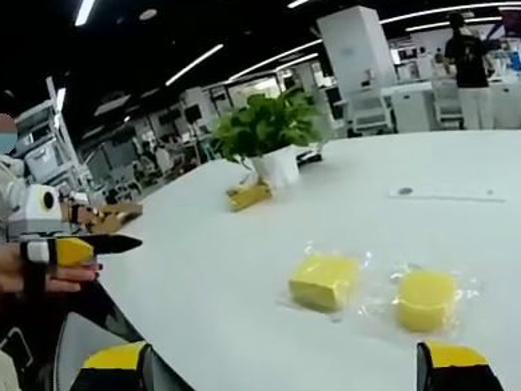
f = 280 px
Across, is the small yellow box at column 322, row 284 bigger than 5 in?
=> No
Find the depth of the potted plant. Use a full sentence.
=> By my estimate, the potted plant is 30 in from the camera.
